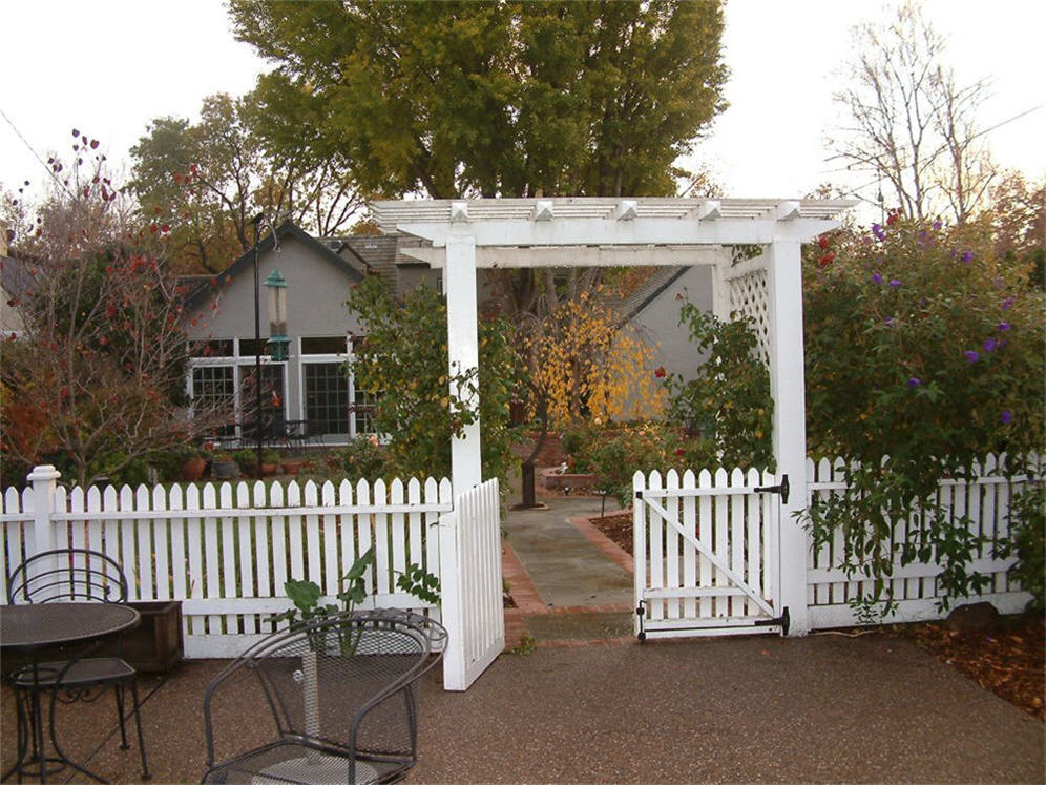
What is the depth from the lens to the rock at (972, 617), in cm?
568.0
